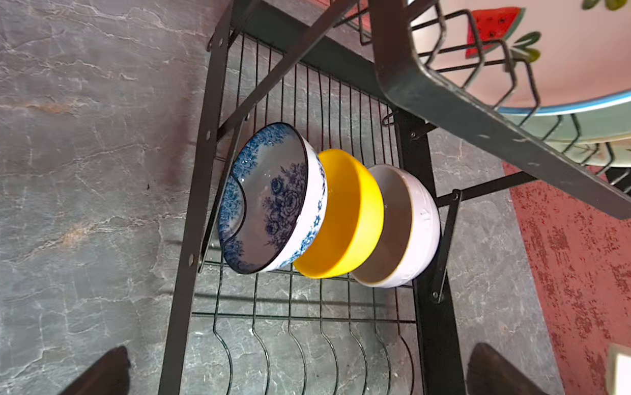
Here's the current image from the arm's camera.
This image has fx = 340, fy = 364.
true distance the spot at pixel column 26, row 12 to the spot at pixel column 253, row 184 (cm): 23.5
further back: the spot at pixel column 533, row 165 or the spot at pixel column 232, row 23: spot at pixel column 232, row 23
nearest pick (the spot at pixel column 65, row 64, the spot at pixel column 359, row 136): spot at pixel column 65, row 64
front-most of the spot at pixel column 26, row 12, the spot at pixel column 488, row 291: spot at pixel column 26, row 12
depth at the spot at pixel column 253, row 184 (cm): 32.7
